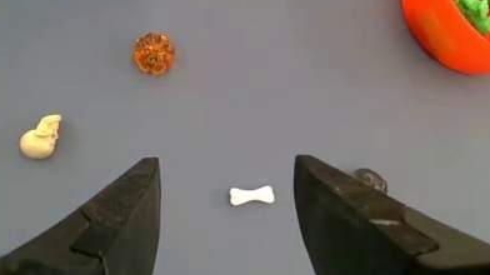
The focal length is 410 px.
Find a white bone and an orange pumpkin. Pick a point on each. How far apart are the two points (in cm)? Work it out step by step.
White bone: pixel (251, 195), depth ≈ 22.2 cm
Orange pumpkin: pixel (153, 51), depth ≈ 22.8 cm
Offset in the image plane ≈ 9.6 cm
Depth offset = 22.8 − 22.2 = 0.6 cm
Distance = √(offset in the image plane² + depth offset²) = √(9.6² + 0.6²) = 9.6 cm
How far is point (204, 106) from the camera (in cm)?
23.4
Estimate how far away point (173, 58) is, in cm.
23.3
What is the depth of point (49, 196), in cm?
20.2
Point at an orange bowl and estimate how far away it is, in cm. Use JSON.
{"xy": [433, 8], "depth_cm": 25.7}
